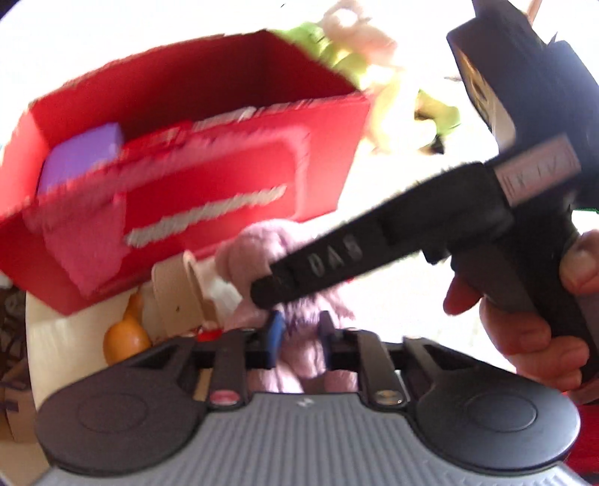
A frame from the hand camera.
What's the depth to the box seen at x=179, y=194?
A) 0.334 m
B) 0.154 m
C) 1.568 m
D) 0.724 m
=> B)
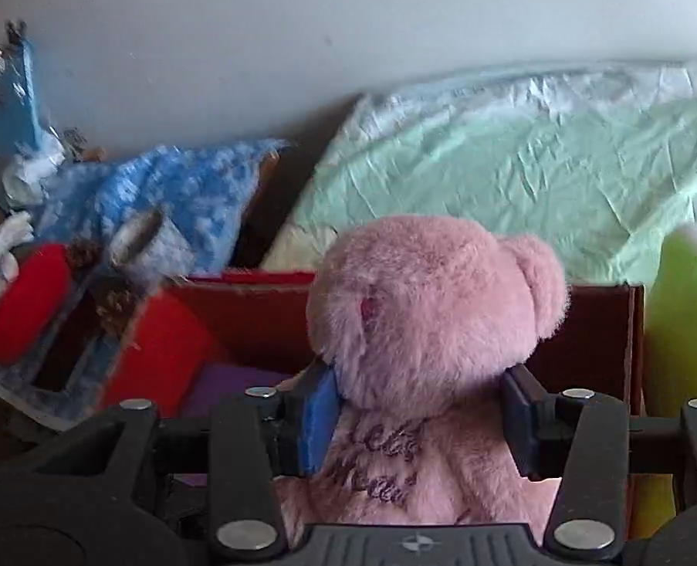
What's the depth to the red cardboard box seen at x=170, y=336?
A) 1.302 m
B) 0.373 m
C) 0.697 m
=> B)
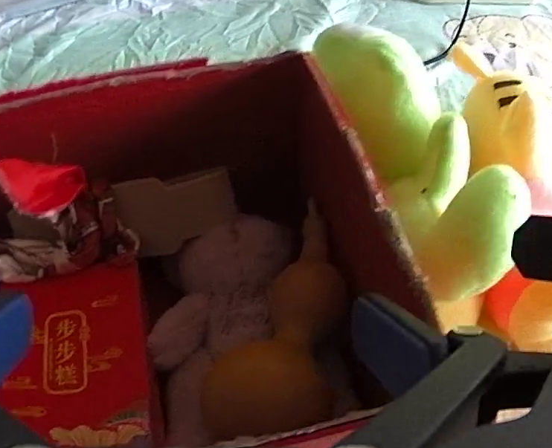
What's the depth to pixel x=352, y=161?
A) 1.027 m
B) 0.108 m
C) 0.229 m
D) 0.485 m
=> C)
